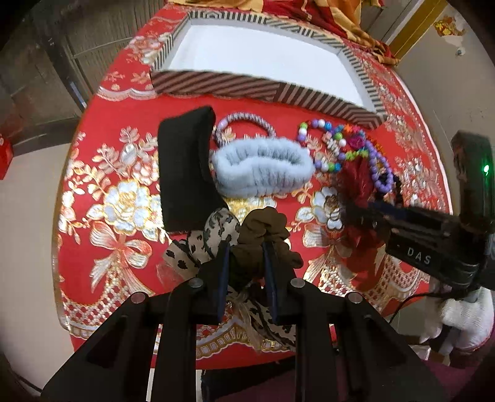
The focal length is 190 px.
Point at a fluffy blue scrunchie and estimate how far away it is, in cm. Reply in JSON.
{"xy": [263, 167], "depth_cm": 14.0}
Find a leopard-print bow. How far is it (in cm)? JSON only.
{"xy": [216, 234], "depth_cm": 11.6}
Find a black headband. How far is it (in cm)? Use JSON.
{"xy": [185, 167], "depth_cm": 13.8}
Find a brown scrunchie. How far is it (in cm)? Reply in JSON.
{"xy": [263, 228], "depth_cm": 12.0}
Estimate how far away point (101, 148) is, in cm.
15.6
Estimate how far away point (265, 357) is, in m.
0.136
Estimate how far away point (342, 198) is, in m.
0.196
